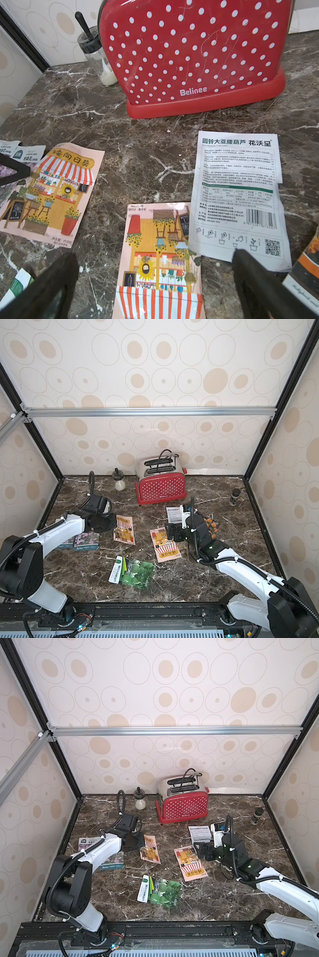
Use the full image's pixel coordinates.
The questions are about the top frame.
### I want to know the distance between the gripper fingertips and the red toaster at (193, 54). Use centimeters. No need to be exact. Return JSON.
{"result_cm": 24}

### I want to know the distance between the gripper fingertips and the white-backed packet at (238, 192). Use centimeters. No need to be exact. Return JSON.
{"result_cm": 18}

